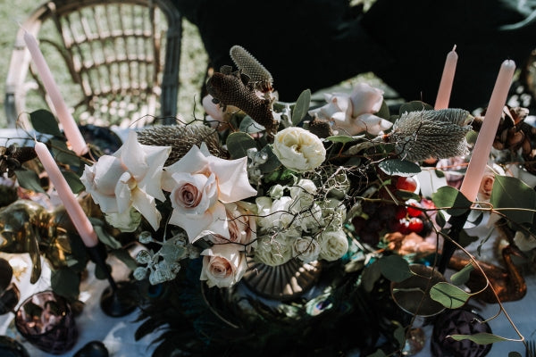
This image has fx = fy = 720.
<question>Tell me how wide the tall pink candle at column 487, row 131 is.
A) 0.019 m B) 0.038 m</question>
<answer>A</answer>
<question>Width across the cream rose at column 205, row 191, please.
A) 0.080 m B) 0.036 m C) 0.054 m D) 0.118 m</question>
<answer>D</answer>
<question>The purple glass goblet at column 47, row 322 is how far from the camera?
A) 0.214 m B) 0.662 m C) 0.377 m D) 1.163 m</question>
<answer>D</answer>
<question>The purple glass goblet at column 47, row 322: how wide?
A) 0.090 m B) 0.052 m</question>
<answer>A</answer>
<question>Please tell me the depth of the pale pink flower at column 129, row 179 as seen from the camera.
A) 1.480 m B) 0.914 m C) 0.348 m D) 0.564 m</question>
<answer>B</answer>
